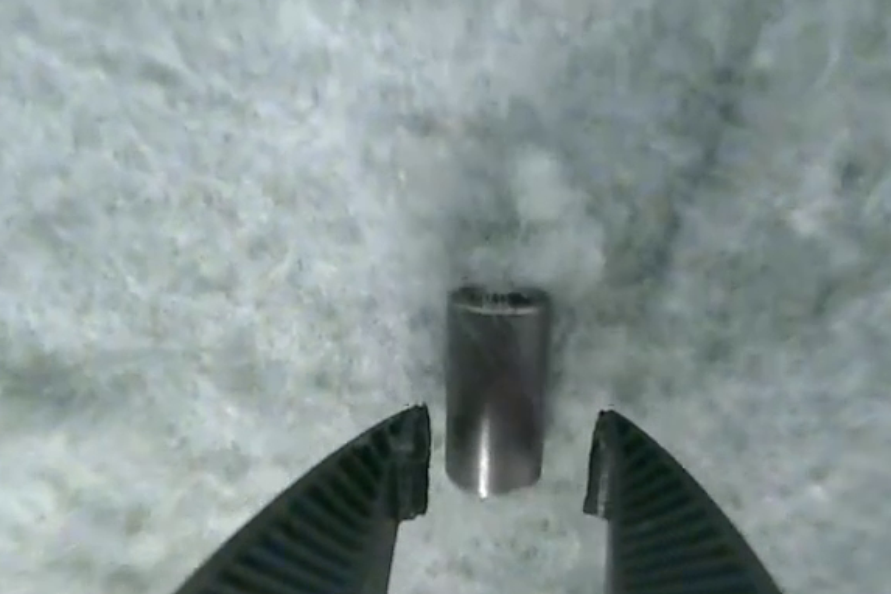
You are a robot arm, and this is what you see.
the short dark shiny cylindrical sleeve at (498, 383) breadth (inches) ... 0.7
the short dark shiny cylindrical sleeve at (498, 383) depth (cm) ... 12.2
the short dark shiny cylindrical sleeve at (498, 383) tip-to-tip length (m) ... 0.036
